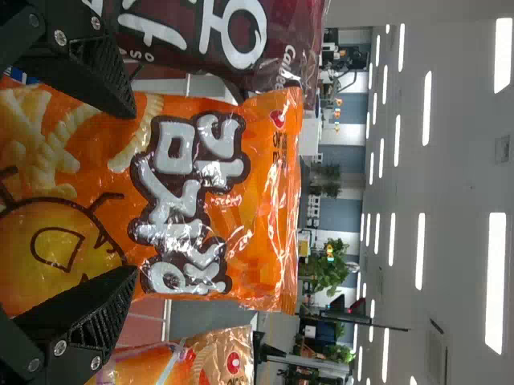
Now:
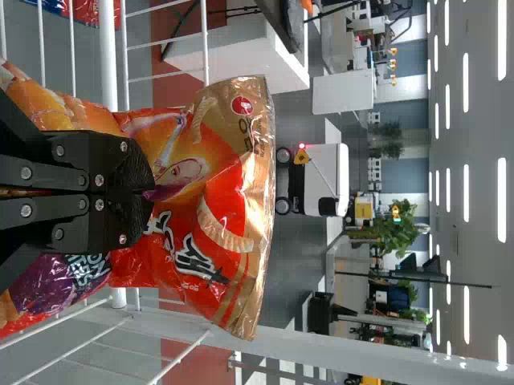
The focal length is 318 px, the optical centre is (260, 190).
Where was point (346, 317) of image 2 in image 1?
[275, 358]
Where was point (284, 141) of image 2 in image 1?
hidden
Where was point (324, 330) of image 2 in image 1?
hidden
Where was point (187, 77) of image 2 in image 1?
hidden
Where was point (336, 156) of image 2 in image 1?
hidden
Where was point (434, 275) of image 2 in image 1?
[359, 317]
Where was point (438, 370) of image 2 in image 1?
out of view
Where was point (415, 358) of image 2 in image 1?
out of view
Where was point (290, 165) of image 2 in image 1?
hidden
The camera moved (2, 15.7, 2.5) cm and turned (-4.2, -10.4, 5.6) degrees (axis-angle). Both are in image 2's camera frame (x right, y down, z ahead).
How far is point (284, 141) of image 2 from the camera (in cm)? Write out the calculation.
Same point in image 1: hidden, so can't triangulate
Estimated depth ≈ 353.7 cm
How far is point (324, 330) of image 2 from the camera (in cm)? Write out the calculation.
Same point in image 1: hidden, so can't triangulate
Estimated depth ≈ 405.9 cm
